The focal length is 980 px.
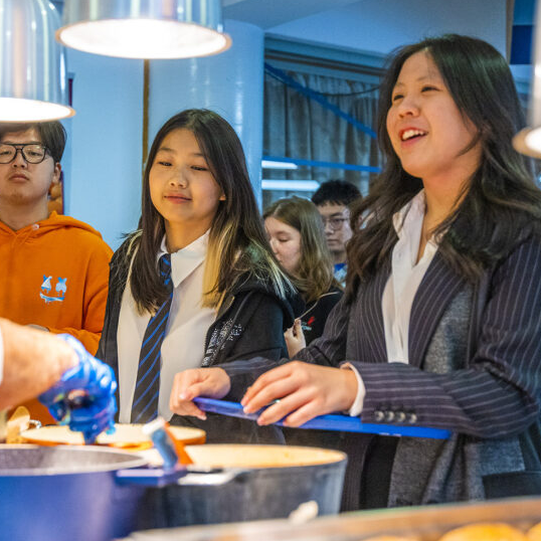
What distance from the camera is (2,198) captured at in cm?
304

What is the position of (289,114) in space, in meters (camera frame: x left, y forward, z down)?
(-0.12, 6.23, -0.99)

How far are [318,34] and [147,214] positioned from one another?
393cm

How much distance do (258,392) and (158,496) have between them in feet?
1.50

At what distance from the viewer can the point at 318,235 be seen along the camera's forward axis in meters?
3.89

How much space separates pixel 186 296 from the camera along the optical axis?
88.2 inches

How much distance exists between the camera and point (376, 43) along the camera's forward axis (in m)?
6.39

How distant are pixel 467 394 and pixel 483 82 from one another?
599mm

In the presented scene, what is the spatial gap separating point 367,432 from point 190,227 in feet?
3.08

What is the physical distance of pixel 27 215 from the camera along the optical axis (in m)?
3.06

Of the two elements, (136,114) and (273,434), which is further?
(136,114)

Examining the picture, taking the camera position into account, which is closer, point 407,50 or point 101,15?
point 101,15

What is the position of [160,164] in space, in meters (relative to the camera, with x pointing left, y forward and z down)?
(0.27, 2.41, -0.26)

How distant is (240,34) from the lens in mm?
5376

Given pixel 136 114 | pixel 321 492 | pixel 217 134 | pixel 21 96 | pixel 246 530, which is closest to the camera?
pixel 246 530

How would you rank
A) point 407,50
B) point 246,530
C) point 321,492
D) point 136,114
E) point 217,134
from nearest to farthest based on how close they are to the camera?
point 246,530 → point 321,492 → point 407,50 → point 217,134 → point 136,114

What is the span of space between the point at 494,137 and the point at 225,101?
352 cm

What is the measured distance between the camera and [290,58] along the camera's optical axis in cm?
616

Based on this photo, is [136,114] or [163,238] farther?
[136,114]

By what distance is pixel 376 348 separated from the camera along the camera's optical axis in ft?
5.68

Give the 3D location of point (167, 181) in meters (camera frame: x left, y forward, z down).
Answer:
(0.25, 2.36, -0.21)

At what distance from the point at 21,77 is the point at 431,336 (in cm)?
77

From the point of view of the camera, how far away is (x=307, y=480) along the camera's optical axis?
1.01 meters
